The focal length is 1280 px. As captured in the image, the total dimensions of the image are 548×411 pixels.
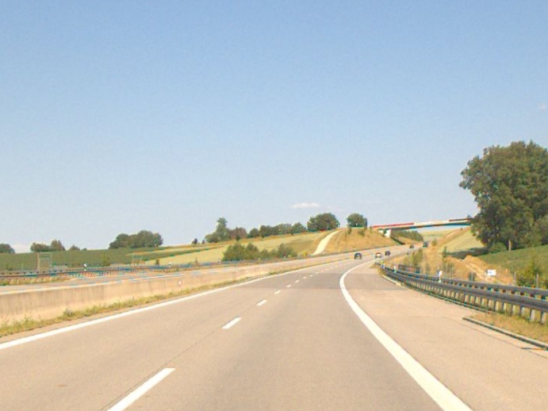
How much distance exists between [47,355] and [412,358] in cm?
613

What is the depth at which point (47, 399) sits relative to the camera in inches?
572

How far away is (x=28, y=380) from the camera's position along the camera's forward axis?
54.6ft

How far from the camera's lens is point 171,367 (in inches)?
738

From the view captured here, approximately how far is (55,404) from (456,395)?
4682mm

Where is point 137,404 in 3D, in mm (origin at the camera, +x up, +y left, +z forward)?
(-2080, 1492, 14052)

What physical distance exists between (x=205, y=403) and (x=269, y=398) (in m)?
0.86

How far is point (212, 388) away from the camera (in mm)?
15912

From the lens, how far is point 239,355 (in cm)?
2180

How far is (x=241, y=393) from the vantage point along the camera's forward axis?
1536cm

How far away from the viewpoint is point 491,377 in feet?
58.5

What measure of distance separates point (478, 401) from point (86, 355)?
8.63 meters

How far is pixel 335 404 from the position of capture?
1414 cm

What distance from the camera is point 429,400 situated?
1453cm

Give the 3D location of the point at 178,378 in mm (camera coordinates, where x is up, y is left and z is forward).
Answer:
(-2235, 1279, 17309)

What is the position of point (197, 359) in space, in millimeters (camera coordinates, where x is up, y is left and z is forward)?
(-2377, 1236, 20811)
